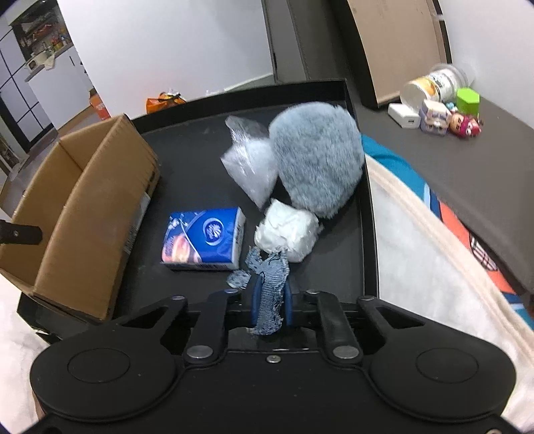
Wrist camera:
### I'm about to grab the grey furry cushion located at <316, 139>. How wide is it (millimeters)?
65 mm.

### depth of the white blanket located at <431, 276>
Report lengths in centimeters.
16.6 cm.

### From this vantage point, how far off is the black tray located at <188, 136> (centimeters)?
31.8 cm.

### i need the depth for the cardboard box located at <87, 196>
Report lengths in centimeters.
17.8 cm.

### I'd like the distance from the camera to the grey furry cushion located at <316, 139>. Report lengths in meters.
0.166 m.

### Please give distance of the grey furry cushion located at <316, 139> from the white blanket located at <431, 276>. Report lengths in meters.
0.138 m.

